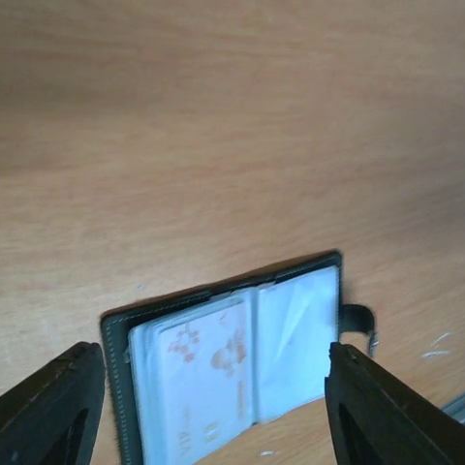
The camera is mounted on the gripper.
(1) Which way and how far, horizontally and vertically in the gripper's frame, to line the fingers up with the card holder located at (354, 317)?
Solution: The gripper should go 9.3 centimetres to the right and 9.2 centimetres down.
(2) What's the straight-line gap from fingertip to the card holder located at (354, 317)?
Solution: I estimate 18.7 centimetres.
